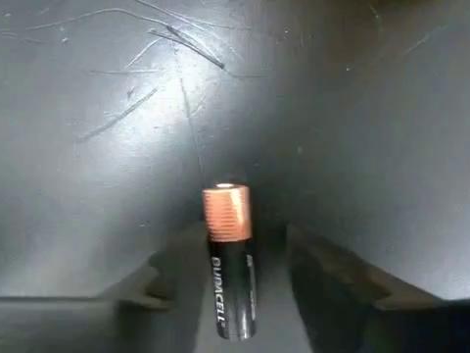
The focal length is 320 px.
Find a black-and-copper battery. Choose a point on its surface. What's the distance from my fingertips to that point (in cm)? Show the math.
Where the fingertips would meet: at (246, 235), depth ≈ 11.0 cm
Black-and-copper battery: at (225, 197), depth ≈ 9.3 cm
Forward = object depth − fingertip depth = 9.3 − 11.0 = -1.7 cm
Right of the fingertips ≈ -0.7 cm
Down from the fingertips ≈ -1.4 cm
Distance = √(forward² + right² + down²) = √((-1.7)² + (-0.7)² + (-1.4)²) = 2.3 cm
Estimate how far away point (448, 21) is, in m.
0.087
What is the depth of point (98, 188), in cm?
10.6
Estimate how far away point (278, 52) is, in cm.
9.4
